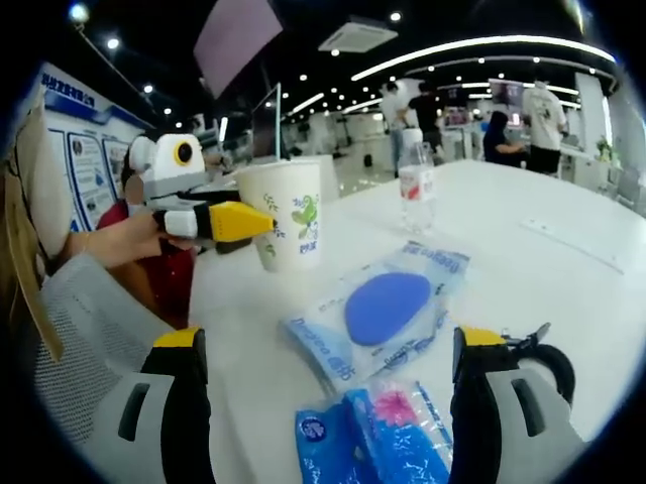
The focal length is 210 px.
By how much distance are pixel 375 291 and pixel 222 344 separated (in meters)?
0.20

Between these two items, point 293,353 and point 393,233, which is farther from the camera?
point 393,233

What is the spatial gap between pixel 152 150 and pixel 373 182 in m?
3.49

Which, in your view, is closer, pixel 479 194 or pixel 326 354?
pixel 326 354

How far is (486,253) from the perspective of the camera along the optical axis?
25.3cm

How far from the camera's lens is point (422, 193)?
31.0 cm

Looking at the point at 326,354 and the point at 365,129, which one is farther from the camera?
the point at 365,129

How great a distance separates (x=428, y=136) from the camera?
2597mm

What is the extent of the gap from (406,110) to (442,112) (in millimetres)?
607

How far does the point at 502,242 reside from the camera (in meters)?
0.26

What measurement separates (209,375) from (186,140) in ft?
0.83

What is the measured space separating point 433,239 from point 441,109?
3.44m

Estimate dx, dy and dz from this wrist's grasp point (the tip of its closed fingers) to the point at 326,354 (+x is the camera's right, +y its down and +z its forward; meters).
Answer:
(-0.012, 0.047, 0.040)

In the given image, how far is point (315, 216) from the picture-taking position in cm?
16.1

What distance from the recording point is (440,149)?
262.9 centimetres

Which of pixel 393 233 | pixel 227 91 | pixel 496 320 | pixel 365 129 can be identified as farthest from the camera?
pixel 365 129

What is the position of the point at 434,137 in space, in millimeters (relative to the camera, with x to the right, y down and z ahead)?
(1552, -1456, 2587)

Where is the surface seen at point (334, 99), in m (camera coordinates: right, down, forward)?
(0.155, -3.046, 4.002)

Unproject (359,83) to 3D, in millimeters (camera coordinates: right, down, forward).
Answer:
(700, -3360, 3731)

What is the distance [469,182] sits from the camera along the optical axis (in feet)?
1.79

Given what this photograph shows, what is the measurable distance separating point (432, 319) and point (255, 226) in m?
0.19

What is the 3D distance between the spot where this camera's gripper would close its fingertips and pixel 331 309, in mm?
109

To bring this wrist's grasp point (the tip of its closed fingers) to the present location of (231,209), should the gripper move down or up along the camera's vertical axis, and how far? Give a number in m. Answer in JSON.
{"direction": "up", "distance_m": 0.075}

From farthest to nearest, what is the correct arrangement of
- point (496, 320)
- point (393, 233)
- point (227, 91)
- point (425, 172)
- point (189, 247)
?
point (227, 91) → point (393, 233) → point (425, 172) → point (189, 247) → point (496, 320)

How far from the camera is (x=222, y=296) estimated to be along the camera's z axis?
30.1 cm

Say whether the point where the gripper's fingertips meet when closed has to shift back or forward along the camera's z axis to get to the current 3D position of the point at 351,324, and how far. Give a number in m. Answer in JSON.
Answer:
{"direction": "forward", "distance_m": 0.078}

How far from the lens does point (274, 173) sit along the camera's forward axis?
5.42 inches
